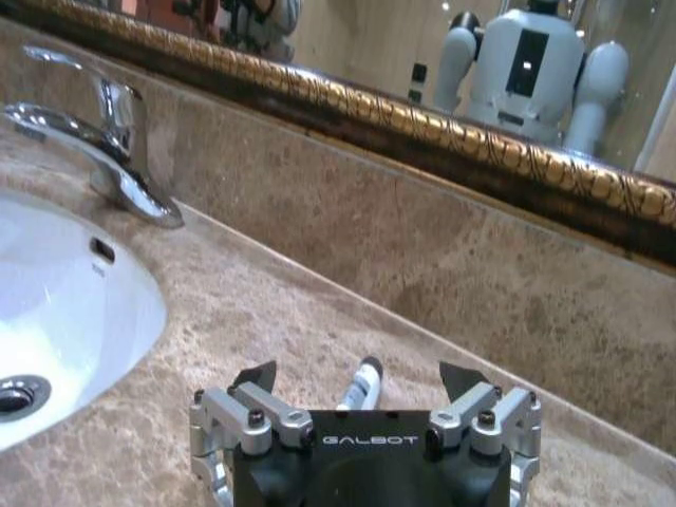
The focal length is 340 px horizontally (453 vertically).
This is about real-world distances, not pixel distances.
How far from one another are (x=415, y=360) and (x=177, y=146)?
0.411 m

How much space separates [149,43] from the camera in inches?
19.48

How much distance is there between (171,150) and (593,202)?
53.6cm

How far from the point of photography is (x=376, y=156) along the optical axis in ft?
1.304

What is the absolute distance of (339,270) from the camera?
432mm

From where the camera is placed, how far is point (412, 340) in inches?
14.78

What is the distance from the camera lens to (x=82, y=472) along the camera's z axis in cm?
17.5

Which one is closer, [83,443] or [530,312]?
[83,443]

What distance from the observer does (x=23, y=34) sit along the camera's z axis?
61.4 centimetres

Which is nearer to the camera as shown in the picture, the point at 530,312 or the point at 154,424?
the point at 154,424

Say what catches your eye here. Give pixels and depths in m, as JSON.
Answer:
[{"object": "matching marble backsplash", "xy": [349, 227], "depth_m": 0.420}]

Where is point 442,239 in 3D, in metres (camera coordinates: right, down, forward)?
(0.113, -0.018, 0.380)

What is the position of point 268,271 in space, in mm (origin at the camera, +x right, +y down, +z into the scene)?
(-87, 10, 415)

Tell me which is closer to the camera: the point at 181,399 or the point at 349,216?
the point at 181,399

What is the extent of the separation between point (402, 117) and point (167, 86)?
14.02 inches

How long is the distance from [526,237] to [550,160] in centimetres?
6.2

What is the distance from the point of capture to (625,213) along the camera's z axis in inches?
12.26

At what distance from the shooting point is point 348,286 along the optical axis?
1.412 ft
